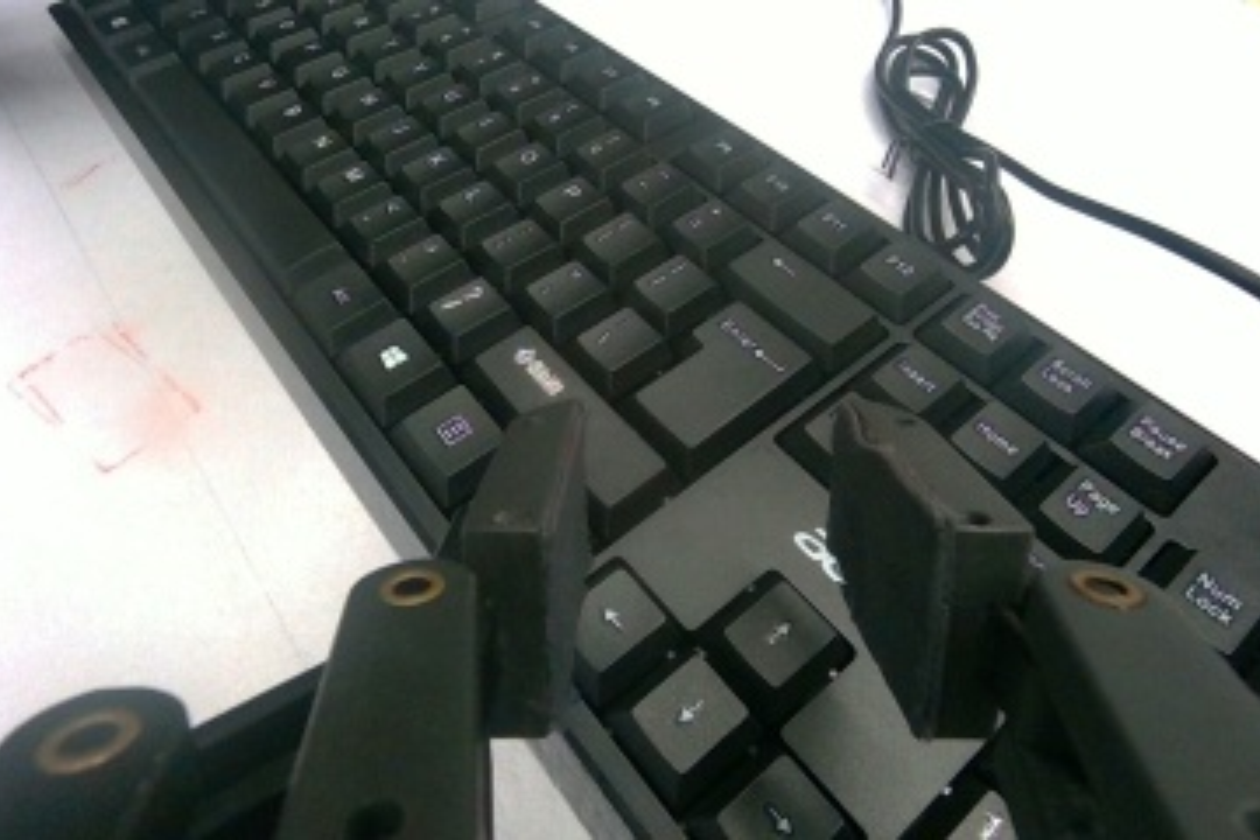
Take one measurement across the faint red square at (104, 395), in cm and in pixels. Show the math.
Physical size ≈ 2.5 cm
Edge pixels: (66, 436), (143, 354)
Size in the image = √((143 − 66)² + (436 − 354)²) = 112 px
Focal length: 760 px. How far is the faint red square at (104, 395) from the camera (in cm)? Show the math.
Depth = focal length × physical size ÷ size in the image = 760 × 2.5 ÷ 112 = 17.0 cm
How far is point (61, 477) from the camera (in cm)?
16.2
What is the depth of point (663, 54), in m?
0.266
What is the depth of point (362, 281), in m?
0.169
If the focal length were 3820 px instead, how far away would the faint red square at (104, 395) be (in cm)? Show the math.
Depth = focal length × physical size ÷ size in the image = 3820 × 2.5 ÷ 112 = 85.3 cm
